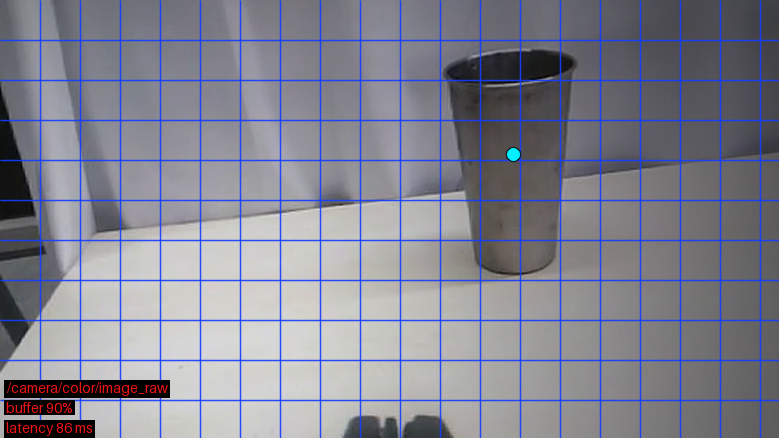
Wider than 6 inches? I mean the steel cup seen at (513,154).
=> No
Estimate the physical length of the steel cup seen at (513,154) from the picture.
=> Approximately 6.2 inches
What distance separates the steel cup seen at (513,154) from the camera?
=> Approximately 19.1 inches
